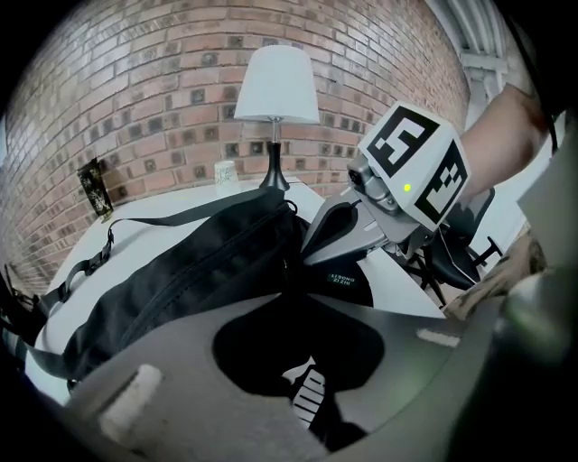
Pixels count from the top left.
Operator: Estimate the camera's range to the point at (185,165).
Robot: It's roughly 35.5 centimetres from the lens.
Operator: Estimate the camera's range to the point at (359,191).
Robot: It's roughly 13.6 centimetres from the lens.
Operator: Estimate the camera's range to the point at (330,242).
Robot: It's roughly 14.6 centimetres from the lens.
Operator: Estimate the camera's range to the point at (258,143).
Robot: It's roughly 40.7 centimetres from the lens.
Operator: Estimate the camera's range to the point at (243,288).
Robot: It's roughly 10.7 centimetres from the lens.
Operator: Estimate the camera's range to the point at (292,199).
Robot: It's roughly 35.8 centimetres from the lens.
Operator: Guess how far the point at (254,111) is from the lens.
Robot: Roughly 22.0 centimetres.
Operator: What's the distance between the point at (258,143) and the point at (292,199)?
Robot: It's about 24.3 centimetres.
